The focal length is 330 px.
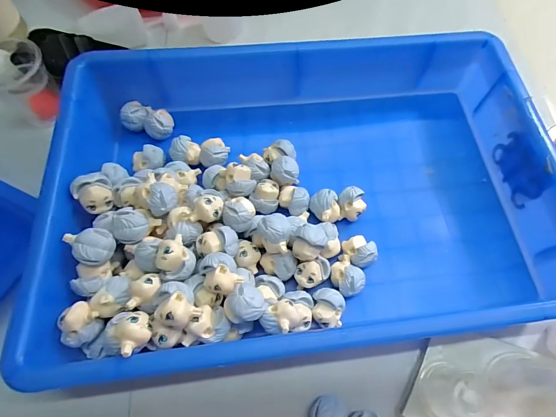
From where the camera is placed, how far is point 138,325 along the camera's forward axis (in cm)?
19.2

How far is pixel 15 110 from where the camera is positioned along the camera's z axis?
1.075ft

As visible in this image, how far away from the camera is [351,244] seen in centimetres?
24.7

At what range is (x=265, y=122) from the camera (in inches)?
12.85

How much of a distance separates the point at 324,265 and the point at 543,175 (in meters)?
0.18

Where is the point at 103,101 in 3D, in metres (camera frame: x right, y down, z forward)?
(-0.149, -0.093, 0.297)

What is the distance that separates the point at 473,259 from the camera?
25.4 centimetres

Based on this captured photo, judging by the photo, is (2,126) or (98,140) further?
(2,126)

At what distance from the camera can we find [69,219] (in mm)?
238

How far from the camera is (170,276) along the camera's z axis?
0.22m

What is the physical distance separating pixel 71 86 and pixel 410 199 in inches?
11.49

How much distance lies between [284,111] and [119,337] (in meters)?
0.24

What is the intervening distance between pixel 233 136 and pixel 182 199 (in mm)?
84

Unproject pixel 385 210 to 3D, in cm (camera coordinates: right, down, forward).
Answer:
(9.5, 0.1, 27.8)

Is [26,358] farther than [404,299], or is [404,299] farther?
[404,299]

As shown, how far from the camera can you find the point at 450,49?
0.28 m

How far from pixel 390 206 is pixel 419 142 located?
0.08m

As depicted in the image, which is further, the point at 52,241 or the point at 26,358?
the point at 52,241

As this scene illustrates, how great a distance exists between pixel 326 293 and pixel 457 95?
253 mm

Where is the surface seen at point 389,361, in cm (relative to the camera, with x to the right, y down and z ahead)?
(8.3, 11.2, 23.3)

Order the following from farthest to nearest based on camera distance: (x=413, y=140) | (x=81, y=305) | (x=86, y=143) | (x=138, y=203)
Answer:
1. (x=413, y=140)
2. (x=86, y=143)
3. (x=138, y=203)
4. (x=81, y=305)

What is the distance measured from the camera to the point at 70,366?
0.697ft

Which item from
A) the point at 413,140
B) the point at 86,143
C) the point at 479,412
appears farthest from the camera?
the point at 413,140
